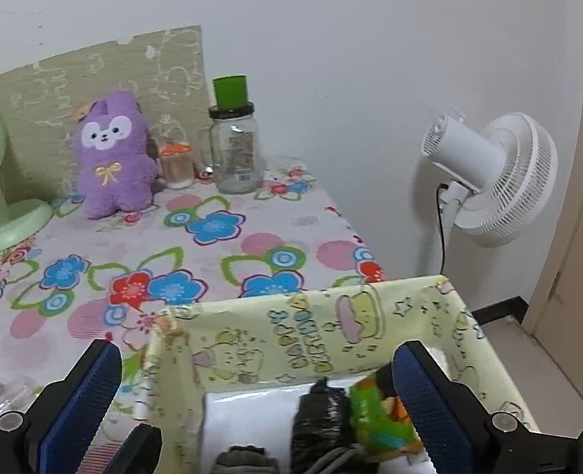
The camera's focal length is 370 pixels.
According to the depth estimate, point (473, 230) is sixty-seven centimetres from the camera.
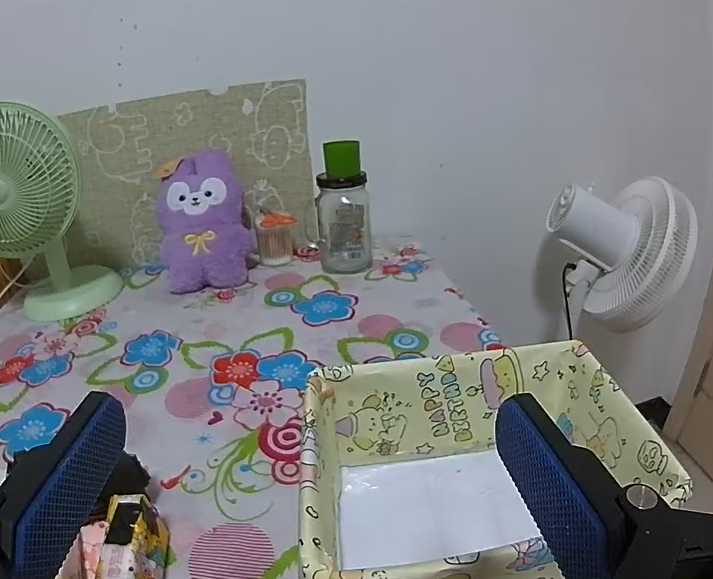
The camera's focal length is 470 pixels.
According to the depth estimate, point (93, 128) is sixty-four centimetres from the camera.
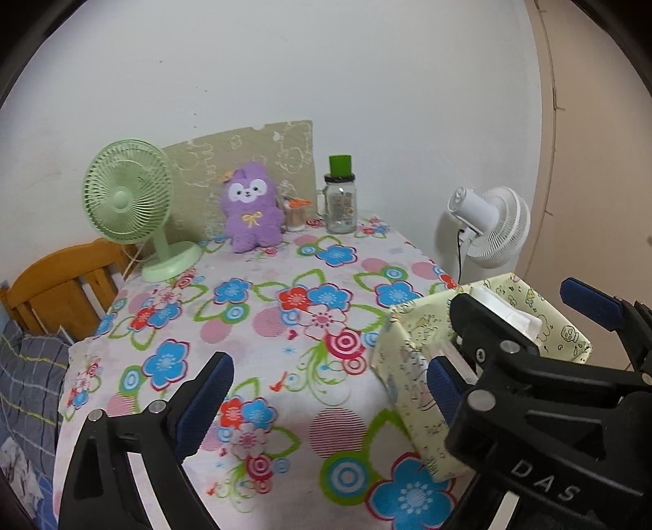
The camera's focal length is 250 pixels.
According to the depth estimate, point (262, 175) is fifty-five centimetres from the camera.
